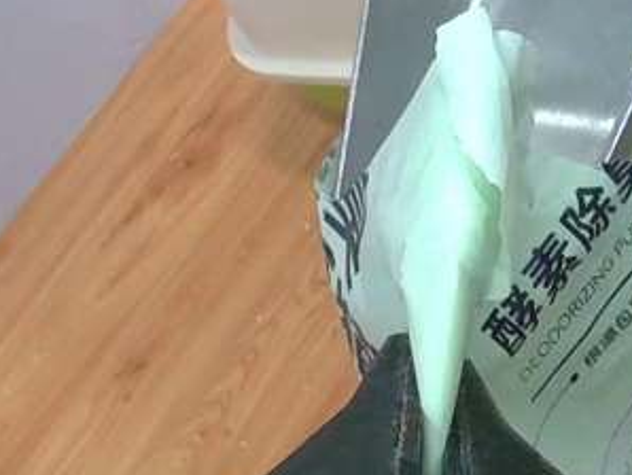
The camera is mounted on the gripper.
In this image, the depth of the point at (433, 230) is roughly 12 centimetres.
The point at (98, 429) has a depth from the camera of 54 centimetres.
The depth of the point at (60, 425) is 56 centimetres.
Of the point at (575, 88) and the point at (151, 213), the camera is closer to the point at (575, 88).
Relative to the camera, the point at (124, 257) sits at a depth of 61 centimetres.
